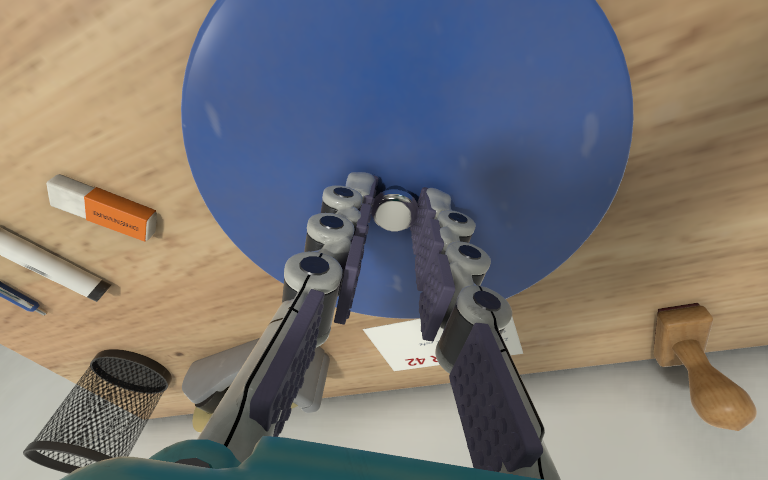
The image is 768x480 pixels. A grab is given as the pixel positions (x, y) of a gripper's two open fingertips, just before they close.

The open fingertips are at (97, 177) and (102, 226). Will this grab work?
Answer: Yes

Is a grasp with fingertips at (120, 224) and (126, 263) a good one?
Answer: No

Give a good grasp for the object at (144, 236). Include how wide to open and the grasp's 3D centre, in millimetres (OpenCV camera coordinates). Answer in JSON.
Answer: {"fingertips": [[117, 172], [124, 242]], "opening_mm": 66, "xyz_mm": [-180, -20, 245]}

